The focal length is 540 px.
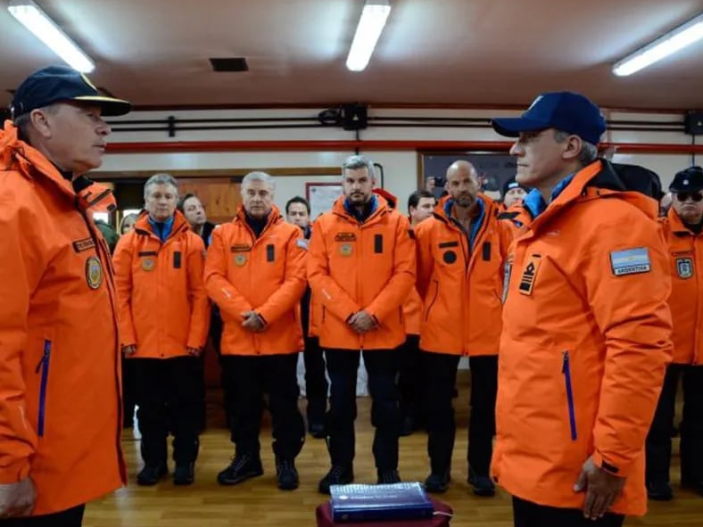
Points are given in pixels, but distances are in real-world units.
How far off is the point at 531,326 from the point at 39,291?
121cm

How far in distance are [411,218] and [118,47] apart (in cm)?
295

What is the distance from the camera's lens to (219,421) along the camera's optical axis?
4.49 meters

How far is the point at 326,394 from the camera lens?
14.4 feet

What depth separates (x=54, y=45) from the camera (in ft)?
13.6

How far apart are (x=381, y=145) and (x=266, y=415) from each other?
10.8ft

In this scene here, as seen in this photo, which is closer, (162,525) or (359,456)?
(162,525)

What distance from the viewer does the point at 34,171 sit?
1.25 m

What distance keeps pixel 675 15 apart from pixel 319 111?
3.46 meters

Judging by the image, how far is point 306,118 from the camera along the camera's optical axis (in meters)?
6.16

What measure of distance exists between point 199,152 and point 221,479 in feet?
13.1

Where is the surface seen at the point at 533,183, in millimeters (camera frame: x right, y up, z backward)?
(520, 230, -1566)

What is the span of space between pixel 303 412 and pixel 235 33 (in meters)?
3.28

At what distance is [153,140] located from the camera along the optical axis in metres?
6.03

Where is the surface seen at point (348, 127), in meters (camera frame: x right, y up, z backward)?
(-0.04, 1.56, -6.18)

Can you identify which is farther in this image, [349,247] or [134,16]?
[134,16]

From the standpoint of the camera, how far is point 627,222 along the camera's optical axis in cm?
129

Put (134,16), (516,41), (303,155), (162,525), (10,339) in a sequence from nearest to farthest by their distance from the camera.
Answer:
(10,339)
(162,525)
(134,16)
(516,41)
(303,155)

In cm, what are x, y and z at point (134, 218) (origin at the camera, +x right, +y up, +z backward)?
(-185, 39, -447)

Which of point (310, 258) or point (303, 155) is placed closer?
point (310, 258)

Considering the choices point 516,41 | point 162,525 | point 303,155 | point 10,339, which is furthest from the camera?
point 303,155

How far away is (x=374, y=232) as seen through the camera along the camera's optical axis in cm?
303

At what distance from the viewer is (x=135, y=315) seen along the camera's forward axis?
3144 millimetres
